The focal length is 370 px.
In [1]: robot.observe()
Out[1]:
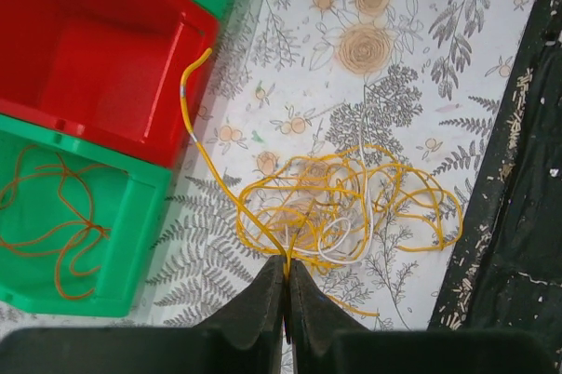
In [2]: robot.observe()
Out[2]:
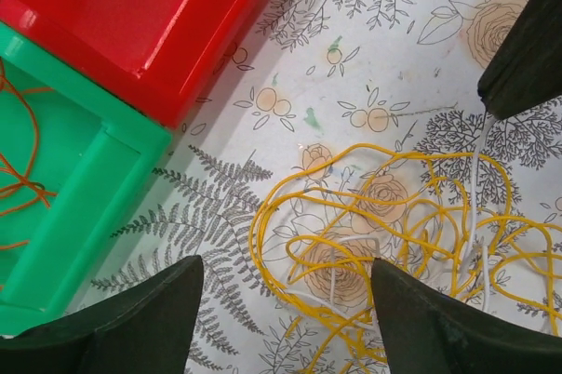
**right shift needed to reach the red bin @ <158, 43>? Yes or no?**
No.

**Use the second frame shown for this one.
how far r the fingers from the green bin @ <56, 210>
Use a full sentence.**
The green bin @ <56, 210> is located 4.2 inches from the end effector's fingertips.

